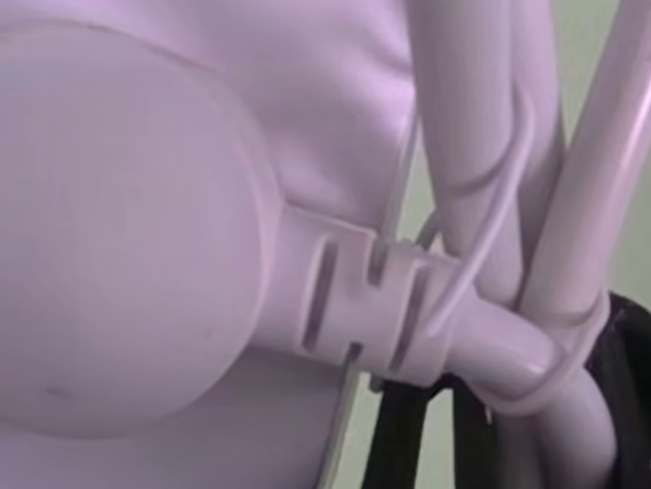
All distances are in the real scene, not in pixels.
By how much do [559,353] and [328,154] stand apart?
0.120 ft

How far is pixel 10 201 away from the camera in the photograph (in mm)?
102

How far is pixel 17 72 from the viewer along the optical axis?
0.105m

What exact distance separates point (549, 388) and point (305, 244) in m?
0.033

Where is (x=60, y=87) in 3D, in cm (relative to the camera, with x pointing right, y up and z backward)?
(-2.4, 1.4, -10.4)

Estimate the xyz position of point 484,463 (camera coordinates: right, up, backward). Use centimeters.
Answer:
(1.9, -2.6, -12.4)

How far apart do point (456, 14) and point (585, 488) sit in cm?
5.7

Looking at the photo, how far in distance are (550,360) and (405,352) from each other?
0.70 inches

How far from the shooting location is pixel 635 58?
0.120 meters

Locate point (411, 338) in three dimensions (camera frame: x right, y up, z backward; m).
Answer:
(0.010, -0.010, -0.115)

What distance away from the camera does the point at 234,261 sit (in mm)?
106

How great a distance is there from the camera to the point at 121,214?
10.3cm

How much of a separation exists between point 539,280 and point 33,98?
58 mm

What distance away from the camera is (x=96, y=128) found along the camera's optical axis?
10.4cm

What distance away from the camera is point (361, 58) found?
130mm

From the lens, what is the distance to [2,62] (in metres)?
0.105

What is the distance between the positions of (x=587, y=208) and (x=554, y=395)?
22 mm

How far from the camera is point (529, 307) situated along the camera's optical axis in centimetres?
12.3
